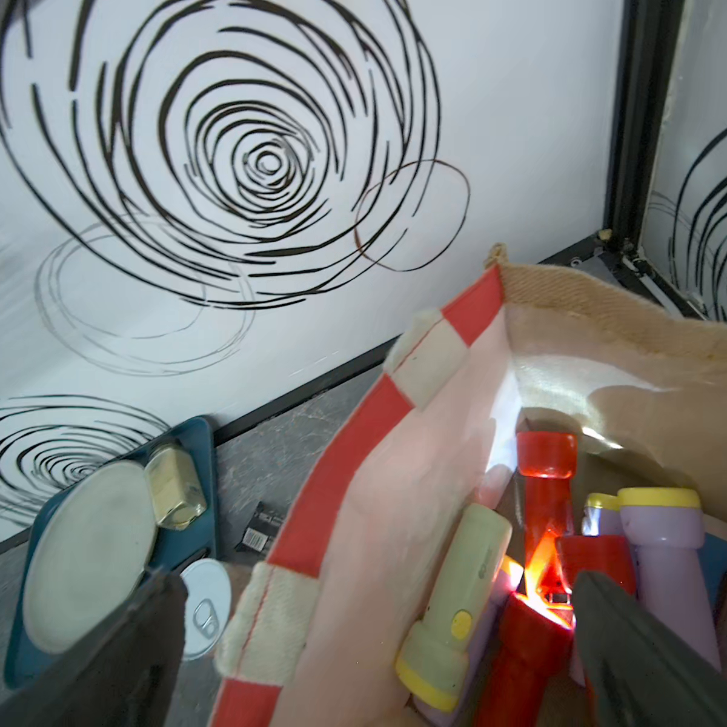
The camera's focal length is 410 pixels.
Prompt: Looking at the image, how far left or right of the fingertips is the red flashlight located at 532,632?
a) left by 10.2 centimetres b) right by 10.2 centimetres
Response: b)

Prompt: Is the pale green flashlight located at 431,660 further left than the gripper is?
a) Yes b) No
Response: b)

Prompt: Along the approach axis only, how far from the fingertips to the pale green flashlight located at 431,660?
a) 27.2 centimetres b) 46.1 centimetres c) 9.4 centimetres d) 16.0 centimetres
Response: c)

Prompt: in the cam frame, jaws up or down toward the red flashlight located at 532,632
a) down b) up
Response: a)

Prompt: camera view, up or down, to get the fingers pointed at the pale green flashlight located at 431,660
a) down b) up
Response: a)

Prompt: Tell me how much farther the gripper must advance to line up with the red flashlight located at 532,632.
a) 6.4 centimetres b) 31.6 centimetres c) 18.5 centimetres d) 10.9 centimetres
Response: d)

